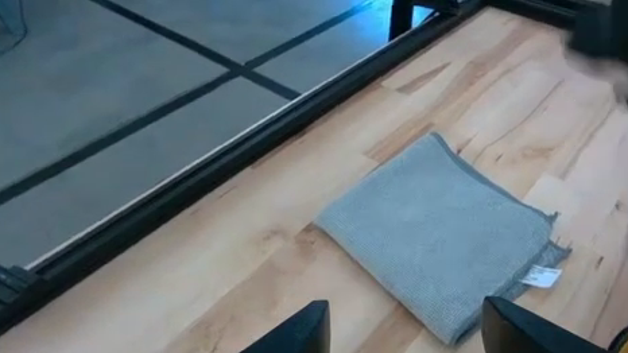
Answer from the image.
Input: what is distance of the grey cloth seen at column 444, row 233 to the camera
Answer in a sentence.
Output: It's about 35.6 centimeters away.
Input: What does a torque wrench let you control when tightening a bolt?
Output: How much turning force is applied
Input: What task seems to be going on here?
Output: The gripper seems to be folding or picking up a cloth.
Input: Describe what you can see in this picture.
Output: A folded grey-blue cloth with a small white tag lies on a light wooden surface edged by a black frame, with dark gripper fingers at the bottom of the view and a grey floor with dark lines beyond.
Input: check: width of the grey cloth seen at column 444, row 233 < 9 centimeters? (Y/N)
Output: N
